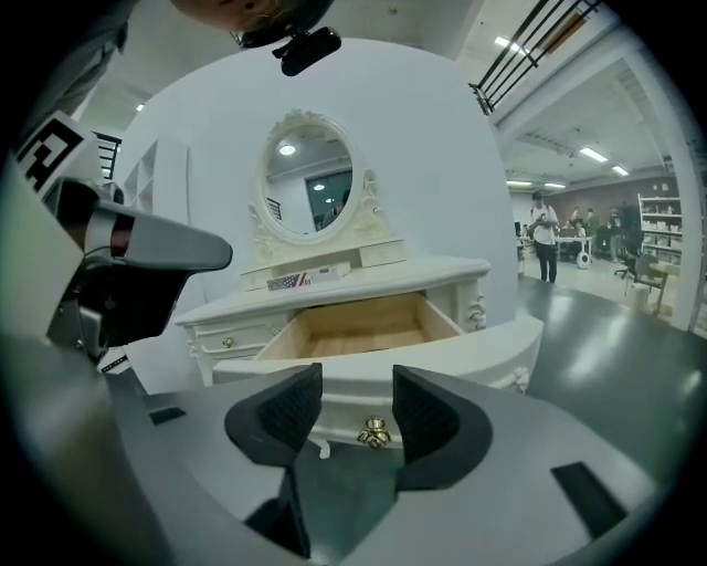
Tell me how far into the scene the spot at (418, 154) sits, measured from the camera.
633 millimetres
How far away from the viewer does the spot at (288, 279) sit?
487 millimetres
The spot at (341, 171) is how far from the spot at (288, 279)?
571 millimetres
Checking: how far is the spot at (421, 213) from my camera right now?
686 millimetres
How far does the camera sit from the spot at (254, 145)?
647 millimetres
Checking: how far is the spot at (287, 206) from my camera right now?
744 millimetres
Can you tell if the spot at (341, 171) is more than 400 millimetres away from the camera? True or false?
True
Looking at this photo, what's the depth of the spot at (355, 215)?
690 millimetres
